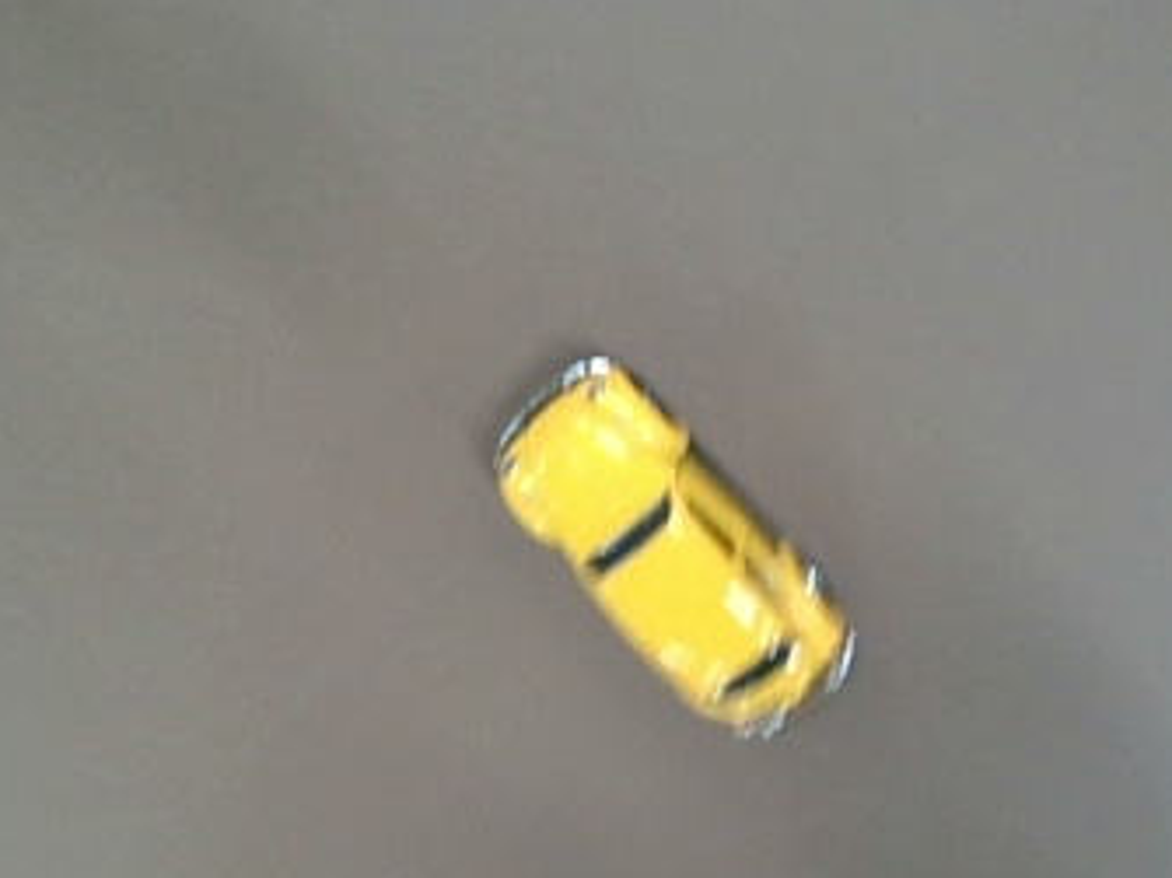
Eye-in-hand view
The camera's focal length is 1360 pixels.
the car length	10.8cm
breadth of the car	4.7cm
distance camera to the car	34.5cm
